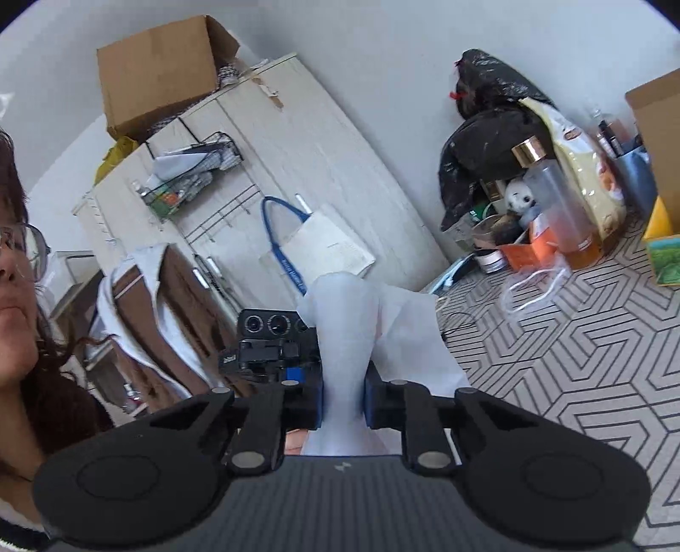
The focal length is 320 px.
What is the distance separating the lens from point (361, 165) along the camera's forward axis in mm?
1148

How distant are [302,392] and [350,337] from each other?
0.102 ft

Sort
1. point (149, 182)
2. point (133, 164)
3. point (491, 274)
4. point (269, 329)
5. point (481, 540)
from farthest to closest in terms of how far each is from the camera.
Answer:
point (133, 164) > point (149, 182) > point (491, 274) > point (269, 329) > point (481, 540)

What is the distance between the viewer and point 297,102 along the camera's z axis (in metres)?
1.109

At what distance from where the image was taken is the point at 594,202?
0.297 m

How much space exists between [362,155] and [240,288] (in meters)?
0.676

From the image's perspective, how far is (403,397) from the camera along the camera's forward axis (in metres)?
0.094

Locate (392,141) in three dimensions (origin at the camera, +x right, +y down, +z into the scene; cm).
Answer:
(16.5, -53.2, 100.3)

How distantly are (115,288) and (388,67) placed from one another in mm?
1186

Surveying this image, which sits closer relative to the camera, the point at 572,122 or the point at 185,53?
the point at 572,122

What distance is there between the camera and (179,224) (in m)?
1.015

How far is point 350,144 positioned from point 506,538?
4.171 ft

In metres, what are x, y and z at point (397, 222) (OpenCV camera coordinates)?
(0.197, -0.274, 1.168)

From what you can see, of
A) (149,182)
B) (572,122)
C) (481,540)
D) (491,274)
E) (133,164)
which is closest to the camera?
(481,540)

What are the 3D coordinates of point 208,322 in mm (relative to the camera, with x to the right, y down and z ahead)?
(-453, 92, 984)

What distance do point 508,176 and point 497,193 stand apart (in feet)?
0.322

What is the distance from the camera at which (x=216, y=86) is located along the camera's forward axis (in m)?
1.016

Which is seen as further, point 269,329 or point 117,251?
point 117,251

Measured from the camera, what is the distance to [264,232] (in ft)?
3.516

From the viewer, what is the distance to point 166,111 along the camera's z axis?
0.987 meters

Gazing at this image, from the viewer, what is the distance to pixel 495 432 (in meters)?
0.061

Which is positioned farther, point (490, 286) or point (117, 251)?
point (117, 251)

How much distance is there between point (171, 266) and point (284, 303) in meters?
0.428
